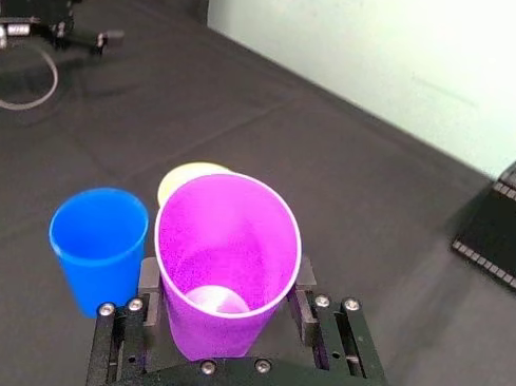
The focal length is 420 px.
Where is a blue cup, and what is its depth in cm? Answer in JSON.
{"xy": [99, 227], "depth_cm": 31.4}
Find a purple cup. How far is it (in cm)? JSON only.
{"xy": [228, 246], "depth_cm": 19.5}
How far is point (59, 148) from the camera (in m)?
0.46
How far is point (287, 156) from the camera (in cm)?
47.9
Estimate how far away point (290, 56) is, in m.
0.99
